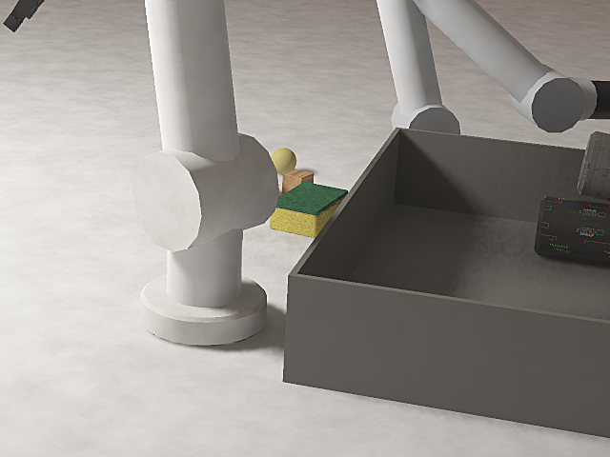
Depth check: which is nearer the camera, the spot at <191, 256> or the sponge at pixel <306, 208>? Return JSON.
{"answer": "spot at <191, 256>"}
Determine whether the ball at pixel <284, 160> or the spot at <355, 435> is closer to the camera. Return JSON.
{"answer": "spot at <355, 435>"}
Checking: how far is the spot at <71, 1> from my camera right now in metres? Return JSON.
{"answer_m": 3.22}
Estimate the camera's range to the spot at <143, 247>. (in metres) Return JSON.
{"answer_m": 1.50}
